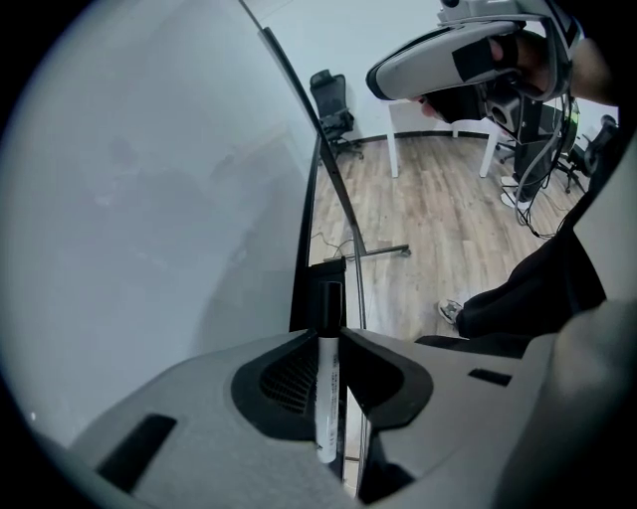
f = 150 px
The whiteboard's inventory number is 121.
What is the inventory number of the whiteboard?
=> 121
Is the black cap at x=330, y=302 or the point at x=335, y=273 the nearer one?
=> the black cap
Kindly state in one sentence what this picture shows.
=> The picture shows a close view of a gripper holding a marker next to a whiteboard in an office-like room.
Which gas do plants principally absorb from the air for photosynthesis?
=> Carbon dioxide
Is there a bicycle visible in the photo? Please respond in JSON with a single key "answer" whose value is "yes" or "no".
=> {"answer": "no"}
what's the real distance the black cap at x=330, y=302 to the point at x=335, y=273
Give it in cm.
=> around 5.0 cm
I'd like to know how much farther the spot at pixel x=405, y=275 is than the spot at pixel x=300, y=179 from where the camera is. Give it in cm.
=> around 70.6 cm
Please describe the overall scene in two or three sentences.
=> A gripper holds a white marker with a black end beside a large whiteboard on a dark frame. Behind it is a room with a wood-look floor, white walls, a white table and black office chairs. On the right, a person's leg in dark clothing is visible, and a hand is holding a grey and black device with cables.
